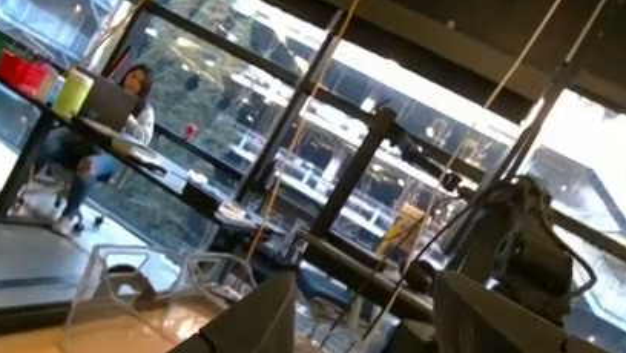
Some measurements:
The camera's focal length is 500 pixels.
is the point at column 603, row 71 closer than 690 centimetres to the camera yes
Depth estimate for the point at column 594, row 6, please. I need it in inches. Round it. 120
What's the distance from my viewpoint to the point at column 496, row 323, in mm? 78
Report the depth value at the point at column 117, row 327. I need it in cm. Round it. 48
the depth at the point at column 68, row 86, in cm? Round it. 247
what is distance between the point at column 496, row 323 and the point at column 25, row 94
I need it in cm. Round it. 287
